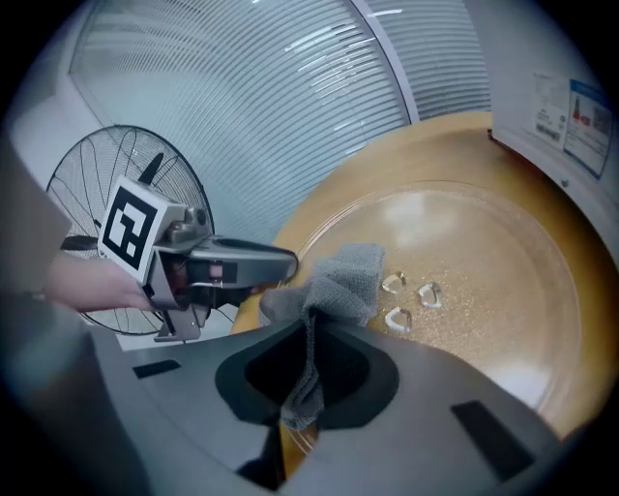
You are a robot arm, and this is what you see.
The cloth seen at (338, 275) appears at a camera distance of 11.7 cm.
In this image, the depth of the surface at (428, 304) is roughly 7.9 cm.
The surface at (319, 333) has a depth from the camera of 8.9 cm.
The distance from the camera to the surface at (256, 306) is 17.0 cm.
